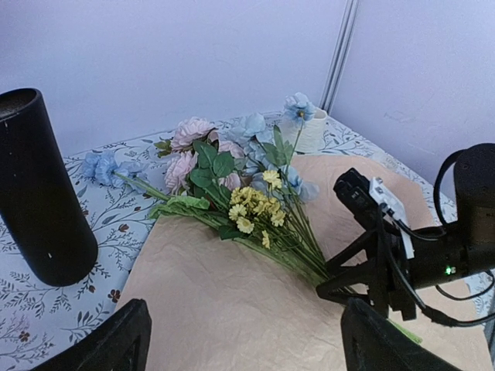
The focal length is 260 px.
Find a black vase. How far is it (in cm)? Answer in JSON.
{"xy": [43, 218], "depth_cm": 19.3}
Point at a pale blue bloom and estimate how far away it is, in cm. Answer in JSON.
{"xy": [299, 108], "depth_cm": 45.5}
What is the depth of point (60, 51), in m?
0.327
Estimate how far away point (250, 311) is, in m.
0.275
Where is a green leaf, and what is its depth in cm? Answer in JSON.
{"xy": [224, 161], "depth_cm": 36.9}
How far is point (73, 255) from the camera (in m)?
0.237
